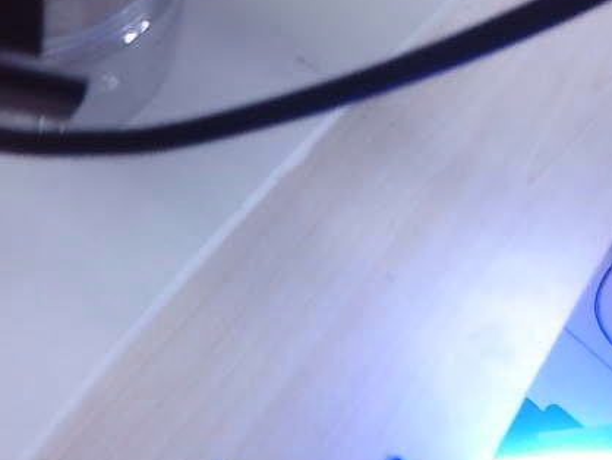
Prompt: Which is farther out, the surface at (394,255) or the surface at (592,337)?
(a) the surface at (394,255)
(b) the surface at (592,337)
Response: b

Prompt: Which is farther out, the surface at (142,435) or the surface at (555,239)?
(a) the surface at (142,435)
(b) the surface at (555,239)
Response: b

Prompt: Estimate the real-world distance between the surface at (394,255) and the surface at (470,419).
(a) 5 cm
(b) 8 cm
Response: b

